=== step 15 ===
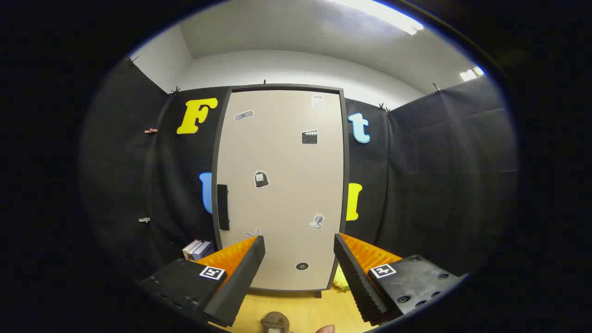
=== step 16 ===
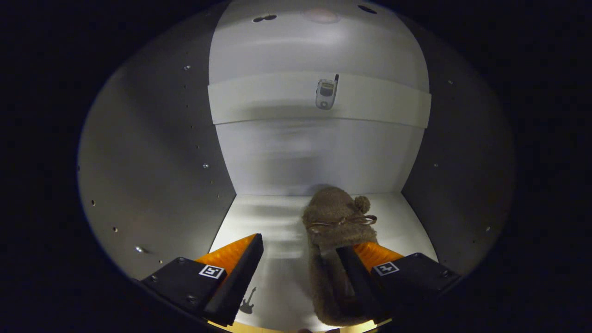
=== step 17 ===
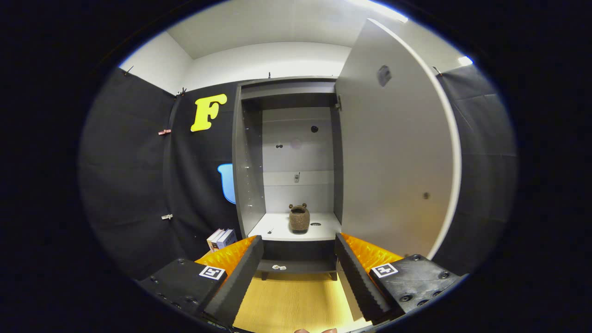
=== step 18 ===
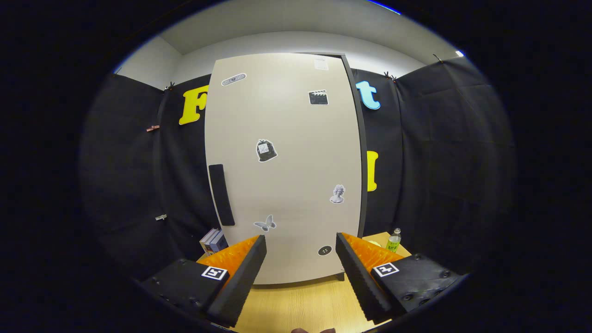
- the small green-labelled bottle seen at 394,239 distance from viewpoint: 0.561 m
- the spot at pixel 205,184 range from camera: 0.768 m
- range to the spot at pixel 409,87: 0.763 m
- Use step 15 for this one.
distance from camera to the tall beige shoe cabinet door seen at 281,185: 0.435 m
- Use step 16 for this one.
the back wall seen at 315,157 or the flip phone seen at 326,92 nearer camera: The flip phone
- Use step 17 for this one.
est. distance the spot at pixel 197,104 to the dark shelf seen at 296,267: 1.315 m
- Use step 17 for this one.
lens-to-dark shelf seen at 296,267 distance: 0.497 m
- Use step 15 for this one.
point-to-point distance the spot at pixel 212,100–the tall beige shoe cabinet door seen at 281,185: 0.959 m
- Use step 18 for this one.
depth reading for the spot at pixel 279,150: 0.321 m
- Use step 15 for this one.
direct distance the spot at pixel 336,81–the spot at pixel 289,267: 1.567 m
